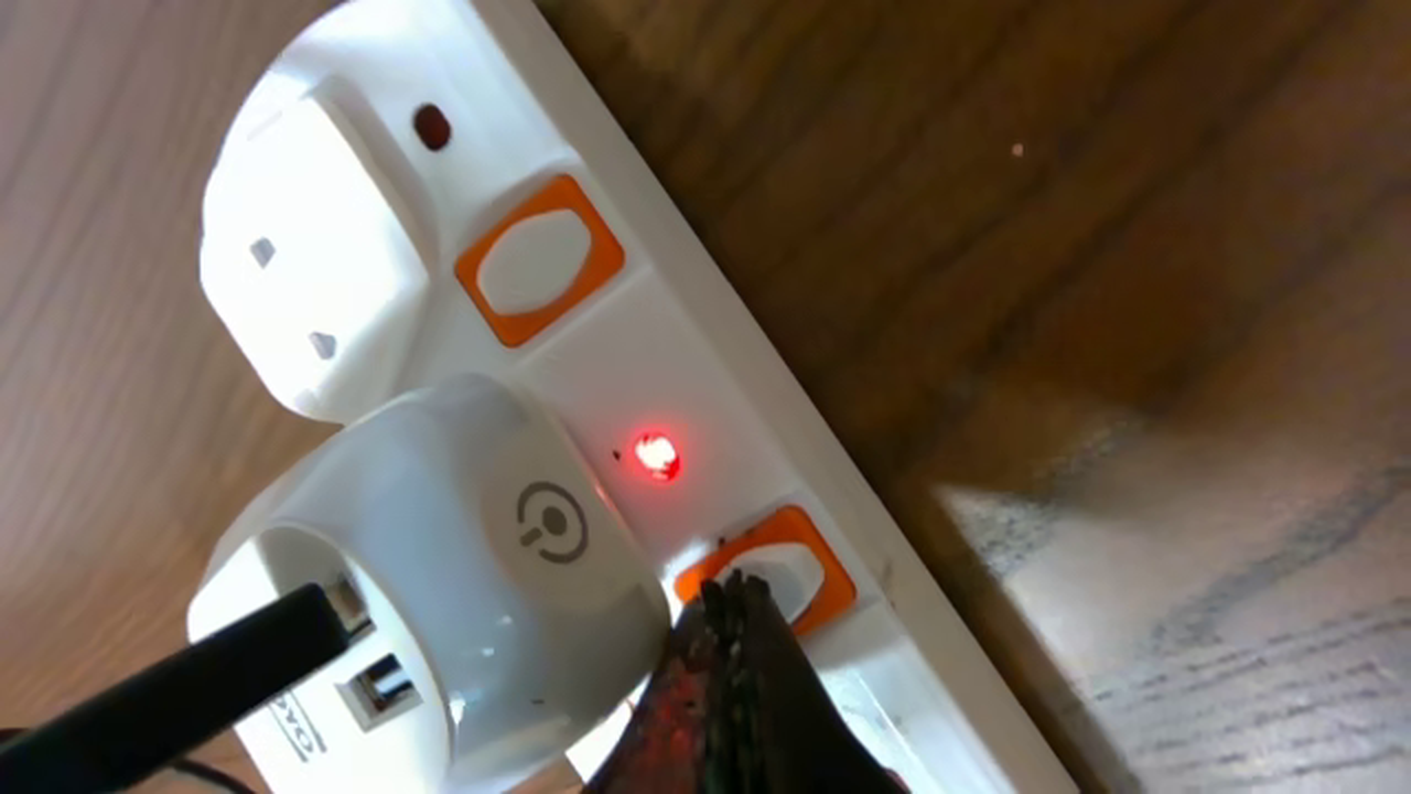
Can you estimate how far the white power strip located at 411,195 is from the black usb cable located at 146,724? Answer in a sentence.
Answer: The distance separating the black usb cable located at 146,724 and the white power strip located at 411,195 is roughly 69 millimeters.
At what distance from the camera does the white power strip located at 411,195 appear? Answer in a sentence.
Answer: The white power strip located at 411,195 is at a depth of 100 millimeters.
